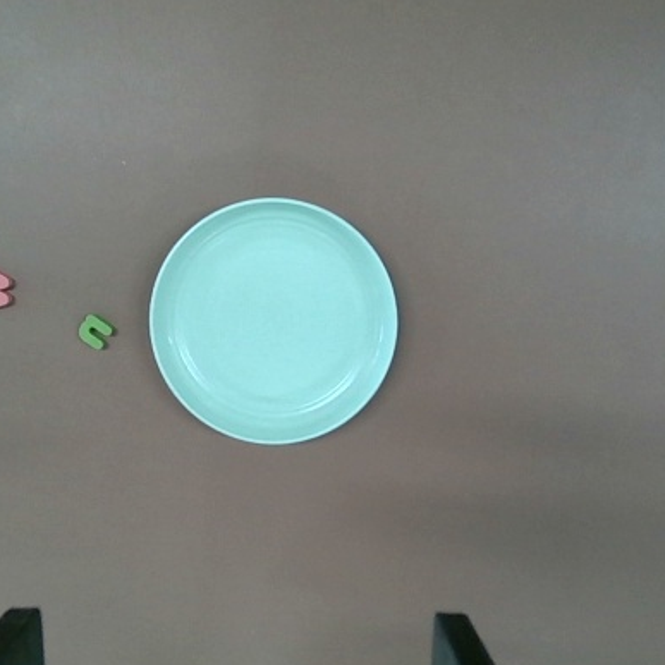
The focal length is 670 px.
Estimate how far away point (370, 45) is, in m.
0.506
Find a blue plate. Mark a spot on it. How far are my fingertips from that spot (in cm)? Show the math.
Where the fingertips would meet: pixel (244, 628), depth ~ 16.4 cm
Blue plate: pixel (274, 313), depth ~ 55.1 cm
Ahead = object depth - fingertip depth = 55.1 - 16.4 = 38.7 cm
Right of the fingertips ~ -0.1 cm
Down from the fingertips ~ -12.0 cm
Total distance = sqrt(ahead**2 + right**2 + down**2) = sqrt(38.7**2 + (-0.1)**2 + (-12.0)**2) = 40.5 cm
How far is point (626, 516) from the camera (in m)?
0.586
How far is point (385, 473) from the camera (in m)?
0.584
